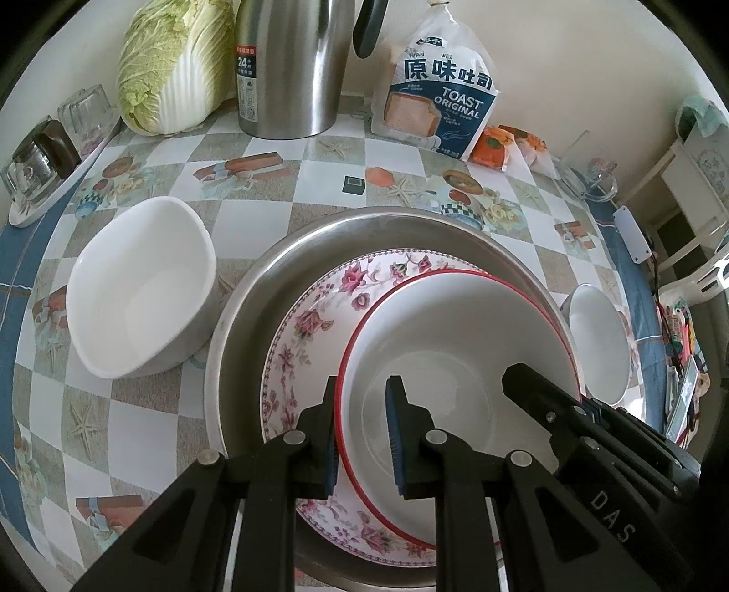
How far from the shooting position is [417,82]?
0.706 feet

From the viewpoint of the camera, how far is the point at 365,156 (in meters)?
0.273

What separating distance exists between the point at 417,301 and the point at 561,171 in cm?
46.8

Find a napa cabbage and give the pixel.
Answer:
(171, 68)

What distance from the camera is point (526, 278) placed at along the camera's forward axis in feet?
0.599

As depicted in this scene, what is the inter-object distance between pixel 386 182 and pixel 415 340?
0.189 m

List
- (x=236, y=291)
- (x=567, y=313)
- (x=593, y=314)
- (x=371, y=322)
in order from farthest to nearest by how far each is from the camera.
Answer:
(x=593, y=314) > (x=567, y=313) > (x=236, y=291) > (x=371, y=322)

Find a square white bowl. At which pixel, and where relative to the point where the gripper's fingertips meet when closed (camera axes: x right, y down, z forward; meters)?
(141,287), offset (-0.180, -0.055, 0.044)

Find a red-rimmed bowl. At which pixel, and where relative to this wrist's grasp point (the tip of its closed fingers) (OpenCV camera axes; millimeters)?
[456, 328], offset (49, -26, 11)

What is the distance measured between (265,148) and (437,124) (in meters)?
0.197

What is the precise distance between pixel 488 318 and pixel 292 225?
0.170 meters

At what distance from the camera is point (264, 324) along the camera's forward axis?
0.137 meters

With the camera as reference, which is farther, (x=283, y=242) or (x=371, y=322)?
(x=283, y=242)

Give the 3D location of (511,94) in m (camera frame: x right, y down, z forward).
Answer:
(0.252, -0.368, 0.314)

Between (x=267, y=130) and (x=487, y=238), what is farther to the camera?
(x=267, y=130)

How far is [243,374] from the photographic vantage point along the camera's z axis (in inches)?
4.86

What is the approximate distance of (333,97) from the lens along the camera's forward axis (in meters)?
0.254

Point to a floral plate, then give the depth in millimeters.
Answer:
(315,319), 148 millimeters

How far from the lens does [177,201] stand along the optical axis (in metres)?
0.141

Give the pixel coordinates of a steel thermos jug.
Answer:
[292, 68]

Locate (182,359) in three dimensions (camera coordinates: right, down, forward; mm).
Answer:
(-120, 31, 156)

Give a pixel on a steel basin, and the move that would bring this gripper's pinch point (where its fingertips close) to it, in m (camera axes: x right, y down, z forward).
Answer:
[255,292], offset (-0.056, -0.045, 0.008)

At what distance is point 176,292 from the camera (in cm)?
18.1
